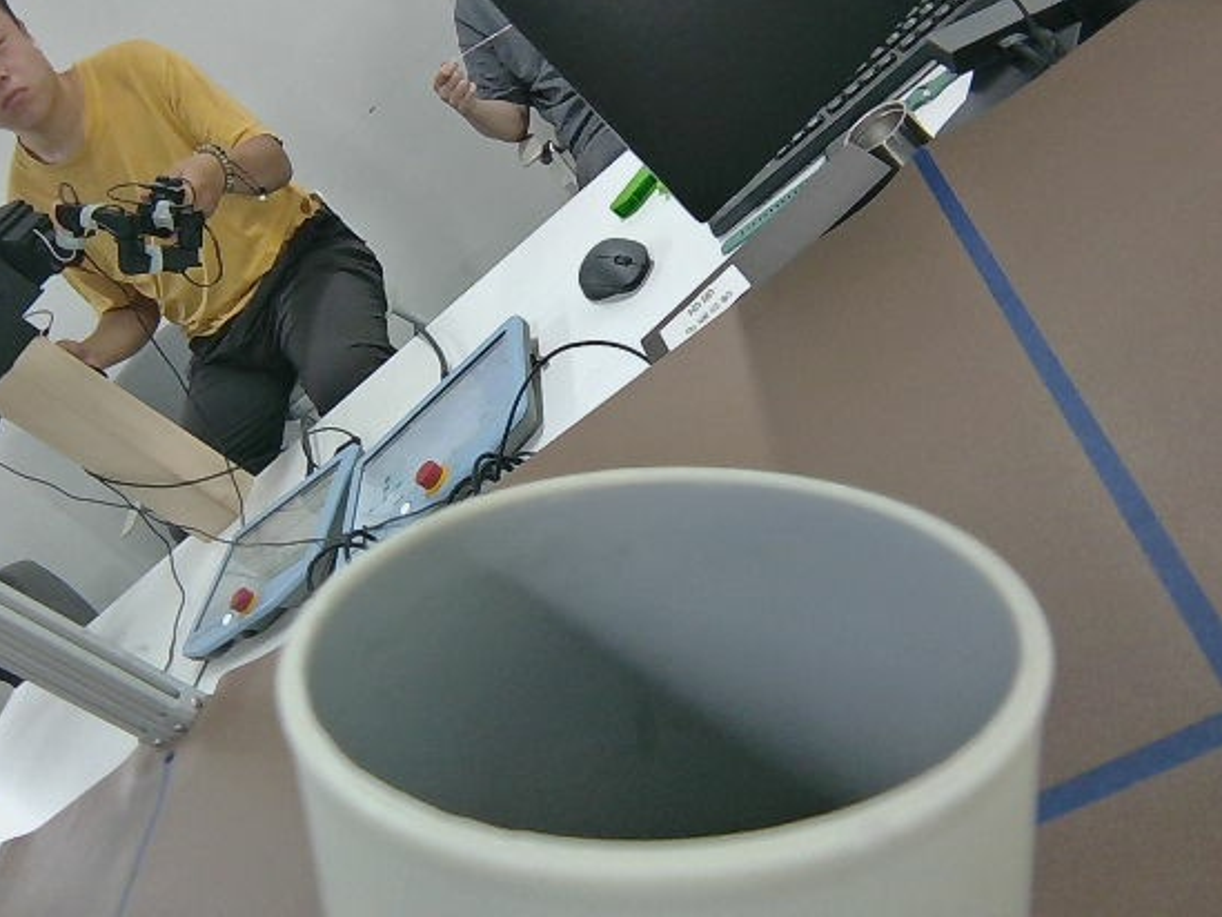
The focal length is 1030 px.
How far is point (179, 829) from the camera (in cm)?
82.7
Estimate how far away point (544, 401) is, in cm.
107.6
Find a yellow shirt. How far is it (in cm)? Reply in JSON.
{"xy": [150, 105], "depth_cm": 187.0}
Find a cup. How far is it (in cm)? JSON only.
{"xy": [651, 693], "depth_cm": 16.1}
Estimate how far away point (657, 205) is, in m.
1.178
